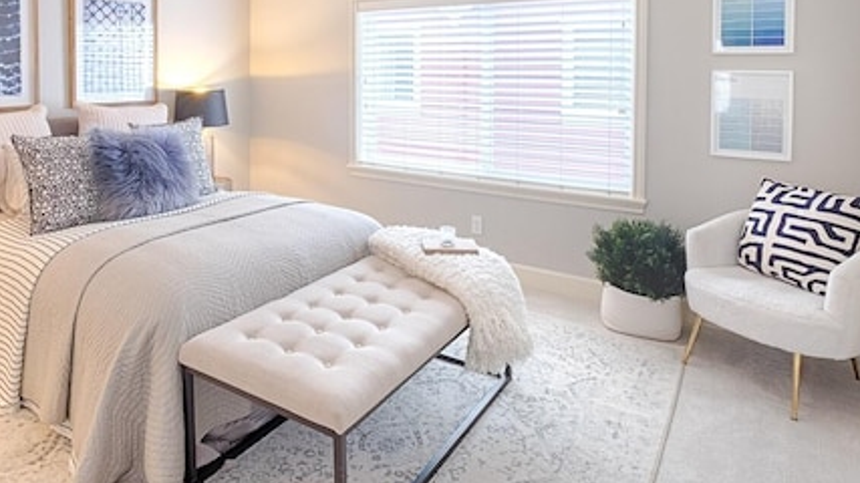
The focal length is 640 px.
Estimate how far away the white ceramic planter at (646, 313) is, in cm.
312.9
